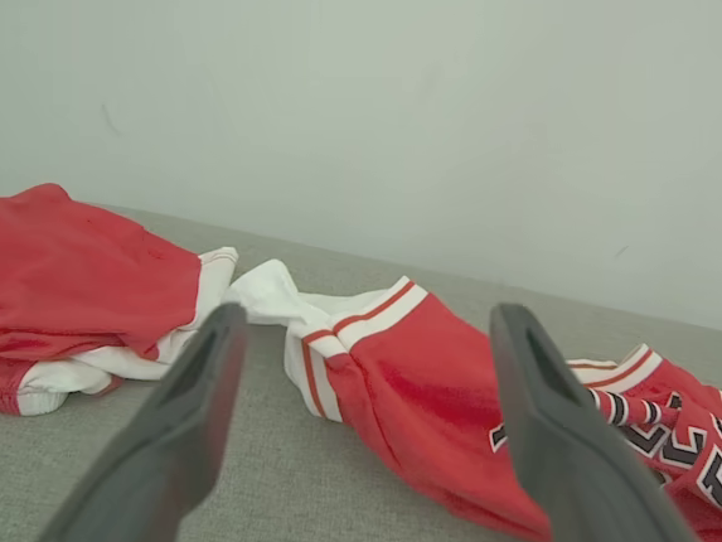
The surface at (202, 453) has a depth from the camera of 0.082 m.
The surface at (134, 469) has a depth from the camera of 0.073 m.
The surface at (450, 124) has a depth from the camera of 0.610 m.
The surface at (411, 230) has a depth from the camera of 0.665 m.
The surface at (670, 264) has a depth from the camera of 0.685 m.
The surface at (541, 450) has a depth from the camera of 0.078 m.
